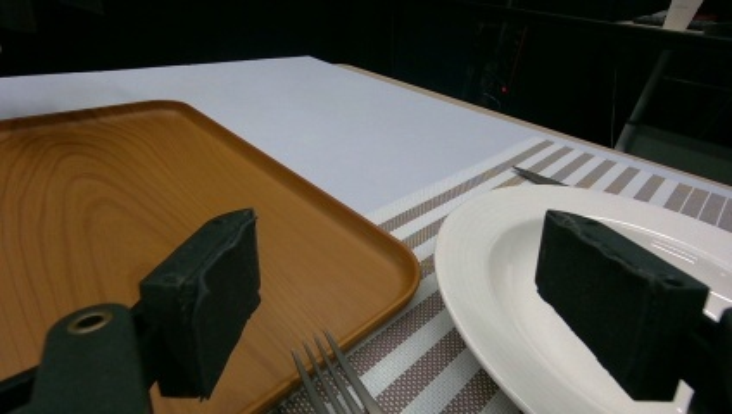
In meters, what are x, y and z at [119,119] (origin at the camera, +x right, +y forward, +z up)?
(-0.253, 0.386, 0.091)

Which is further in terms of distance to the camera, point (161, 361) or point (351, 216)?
point (351, 216)

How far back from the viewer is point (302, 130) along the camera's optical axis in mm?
415

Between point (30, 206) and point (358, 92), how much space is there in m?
0.419

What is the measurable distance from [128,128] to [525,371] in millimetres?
398

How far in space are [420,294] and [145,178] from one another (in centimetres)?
22.8

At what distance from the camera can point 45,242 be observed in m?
0.219

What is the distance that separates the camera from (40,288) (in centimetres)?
19.0

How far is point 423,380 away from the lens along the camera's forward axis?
6.61 inches

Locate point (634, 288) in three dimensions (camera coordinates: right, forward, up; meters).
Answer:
(0.048, 0.067, -0.015)

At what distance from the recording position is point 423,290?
8.51 inches

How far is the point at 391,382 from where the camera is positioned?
0.543 ft

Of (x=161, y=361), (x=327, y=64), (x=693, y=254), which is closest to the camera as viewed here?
(x=161, y=361)

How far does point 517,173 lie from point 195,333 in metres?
0.353

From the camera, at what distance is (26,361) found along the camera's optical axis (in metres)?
0.157

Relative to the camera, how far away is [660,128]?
4.793 feet

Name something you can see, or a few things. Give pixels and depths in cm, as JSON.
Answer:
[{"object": "fork", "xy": [353, 380], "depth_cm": 15.5}, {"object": "white plate", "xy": [517, 275], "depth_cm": 21.7}, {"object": "knife", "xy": [541, 176], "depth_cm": 35.3}, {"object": "brown wooden tray", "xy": [102, 197], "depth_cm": 26.2}]

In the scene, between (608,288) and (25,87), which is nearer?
(608,288)
